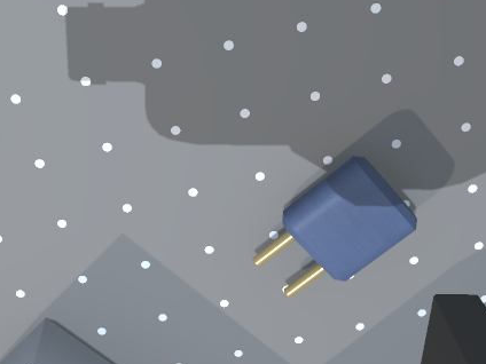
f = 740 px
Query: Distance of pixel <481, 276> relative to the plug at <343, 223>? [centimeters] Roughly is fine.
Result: Roughly 7 cm.
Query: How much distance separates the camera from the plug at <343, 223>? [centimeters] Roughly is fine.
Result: Roughly 27 cm.
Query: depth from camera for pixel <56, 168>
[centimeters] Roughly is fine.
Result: Roughly 27 cm.
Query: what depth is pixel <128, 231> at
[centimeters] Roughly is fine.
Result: Roughly 28 cm.
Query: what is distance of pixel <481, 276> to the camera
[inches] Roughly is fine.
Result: Roughly 12 in.
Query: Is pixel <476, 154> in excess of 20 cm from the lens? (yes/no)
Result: Yes.
